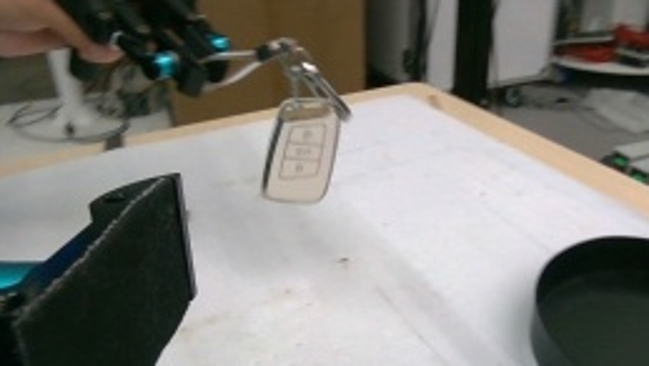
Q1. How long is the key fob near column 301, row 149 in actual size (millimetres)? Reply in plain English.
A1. Measured end to end, the key fob near column 301, row 149 is approximately 60 mm.

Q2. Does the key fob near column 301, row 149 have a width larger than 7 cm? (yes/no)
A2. no

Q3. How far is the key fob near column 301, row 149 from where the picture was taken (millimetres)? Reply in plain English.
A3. The key fob near column 301, row 149 lies at roughly 313 mm from the camera.

